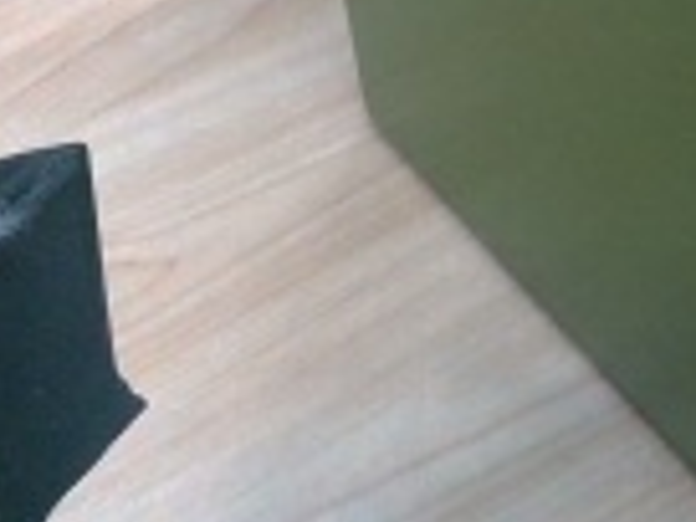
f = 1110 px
Q1. please estimate depth for the spot at <442, 12>
Round it.
A1. Around 18 cm.

Q2. Depth check: which is nearer the camera, the spot at <560, 442> or the spot at <350, 191>?
A2. The spot at <560, 442>.

Q3. Depth comparison between the spot at <197, 104> and the spot at <84, 493>: which is farther?
A3. It would be the spot at <197, 104>.

Q4. Range to the spot at <12, 130>? Round it.
A4. Approximately 26 cm.

Q5. If I'm looking through this camera, how far away is the spot at <550, 350>? Round it.
A5. Maybe 20 cm.

Q6. From the spot at <550, 350>, how far is the spot at <12, 130>? Round it.
A6. Best guess: 13 cm.

